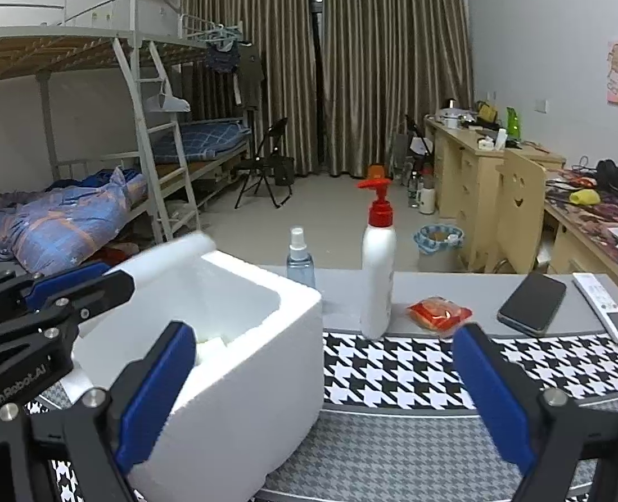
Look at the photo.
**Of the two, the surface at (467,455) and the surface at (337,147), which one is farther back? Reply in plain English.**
It would be the surface at (337,147).

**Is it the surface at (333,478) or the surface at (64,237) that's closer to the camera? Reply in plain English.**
The surface at (333,478).

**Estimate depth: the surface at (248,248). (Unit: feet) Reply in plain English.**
It's roughly 7.8 feet from the lens.

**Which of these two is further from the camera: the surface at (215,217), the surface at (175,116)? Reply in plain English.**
The surface at (215,217) sits farther back.

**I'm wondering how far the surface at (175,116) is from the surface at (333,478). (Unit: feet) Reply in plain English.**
It's about 7.2 feet.

